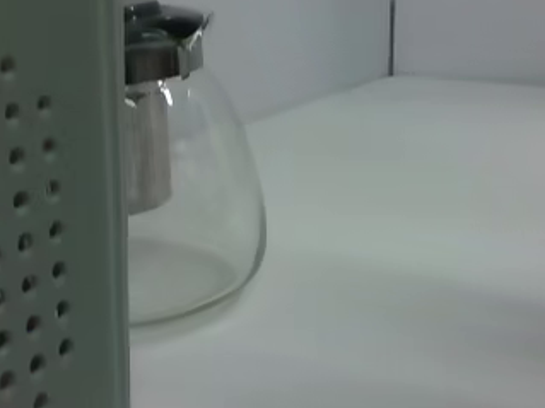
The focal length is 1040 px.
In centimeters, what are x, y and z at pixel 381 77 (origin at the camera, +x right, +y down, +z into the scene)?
(9.5, -11.0, 91.4)

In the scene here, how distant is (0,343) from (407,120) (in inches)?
21.89

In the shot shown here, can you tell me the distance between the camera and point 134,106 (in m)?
0.39

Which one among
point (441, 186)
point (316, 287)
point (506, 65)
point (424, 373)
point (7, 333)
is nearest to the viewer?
point (7, 333)

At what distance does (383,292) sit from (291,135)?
29.2 cm

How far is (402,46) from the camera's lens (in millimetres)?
919

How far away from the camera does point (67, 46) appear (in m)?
0.24

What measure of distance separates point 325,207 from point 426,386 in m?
0.21

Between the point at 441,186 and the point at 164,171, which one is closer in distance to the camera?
the point at 164,171

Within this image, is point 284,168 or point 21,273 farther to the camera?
point 284,168

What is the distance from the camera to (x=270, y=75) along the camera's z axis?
77.3 cm

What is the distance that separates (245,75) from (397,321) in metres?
0.36

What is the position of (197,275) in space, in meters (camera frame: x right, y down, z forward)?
(-0.032, 0.030, 0.435)

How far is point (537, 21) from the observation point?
85.5 cm

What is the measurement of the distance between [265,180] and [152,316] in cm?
21.6

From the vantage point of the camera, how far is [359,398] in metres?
0.36

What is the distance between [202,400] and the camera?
35.6 cm

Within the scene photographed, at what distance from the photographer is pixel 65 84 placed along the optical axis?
241 mm

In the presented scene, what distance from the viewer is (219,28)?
0.71 metres

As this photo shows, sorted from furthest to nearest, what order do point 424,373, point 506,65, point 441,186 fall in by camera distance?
point 506,65 → point 441,186 → point 424,373

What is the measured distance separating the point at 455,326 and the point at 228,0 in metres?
0.37

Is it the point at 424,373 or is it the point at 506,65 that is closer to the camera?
the point at 424,373

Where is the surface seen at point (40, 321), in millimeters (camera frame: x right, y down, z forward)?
(-55, 28, 246)
